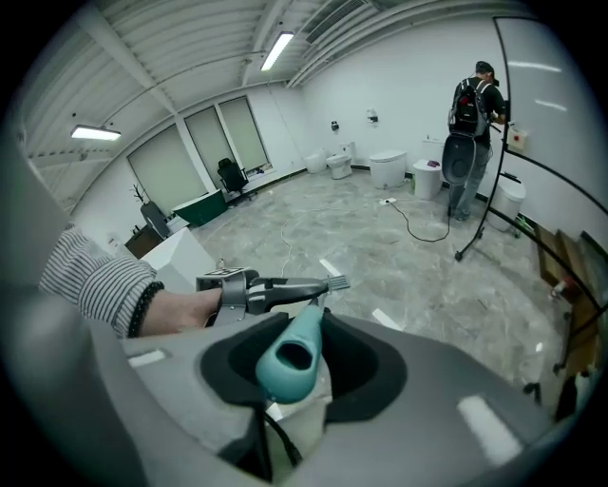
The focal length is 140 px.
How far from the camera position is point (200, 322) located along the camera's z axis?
12.5cm

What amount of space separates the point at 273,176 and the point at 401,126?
3286 millimetres

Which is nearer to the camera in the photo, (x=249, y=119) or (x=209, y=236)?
(x=209, y=236)

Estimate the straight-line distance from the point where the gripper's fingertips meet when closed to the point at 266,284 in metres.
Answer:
0.099

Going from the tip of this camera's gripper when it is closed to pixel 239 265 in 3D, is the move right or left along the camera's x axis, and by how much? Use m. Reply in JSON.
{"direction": "left", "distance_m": 0.701}

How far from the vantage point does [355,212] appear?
167.3cm

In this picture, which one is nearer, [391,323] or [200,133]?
[391,323]

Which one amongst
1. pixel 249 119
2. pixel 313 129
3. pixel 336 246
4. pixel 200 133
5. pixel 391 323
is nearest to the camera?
pixel 391 323

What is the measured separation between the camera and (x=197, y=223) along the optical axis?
2.917 metres

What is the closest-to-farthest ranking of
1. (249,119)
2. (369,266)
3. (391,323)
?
(391,323), (369,266), (249,119)

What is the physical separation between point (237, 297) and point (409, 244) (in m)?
1.358

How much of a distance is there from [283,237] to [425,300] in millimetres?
1451

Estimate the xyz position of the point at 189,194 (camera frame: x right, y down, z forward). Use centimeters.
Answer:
(-303.4, -127.1, 306.7)

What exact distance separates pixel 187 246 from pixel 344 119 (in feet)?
12.356

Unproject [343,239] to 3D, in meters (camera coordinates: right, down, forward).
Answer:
(0.374, -0.035, 1.368)

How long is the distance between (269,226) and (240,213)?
1203 mm

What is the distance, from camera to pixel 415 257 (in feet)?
3.196

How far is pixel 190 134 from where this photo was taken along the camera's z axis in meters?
2.467

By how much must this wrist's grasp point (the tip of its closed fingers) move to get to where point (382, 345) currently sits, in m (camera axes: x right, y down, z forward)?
(0.046, -0.001, -0.048)

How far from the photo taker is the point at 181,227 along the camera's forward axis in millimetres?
3252

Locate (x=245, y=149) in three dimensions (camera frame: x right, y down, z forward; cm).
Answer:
(-159.3, -249.4, 329.1)

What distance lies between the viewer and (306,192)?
2.647 metres

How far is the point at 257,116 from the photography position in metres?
2.955

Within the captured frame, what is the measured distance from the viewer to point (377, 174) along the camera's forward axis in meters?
1.916

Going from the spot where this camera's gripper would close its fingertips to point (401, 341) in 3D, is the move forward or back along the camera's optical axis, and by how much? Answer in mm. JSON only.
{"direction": "back", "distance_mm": 47}

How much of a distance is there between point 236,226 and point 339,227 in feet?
5.672

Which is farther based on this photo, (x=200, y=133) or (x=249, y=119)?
(x=249, y=119)
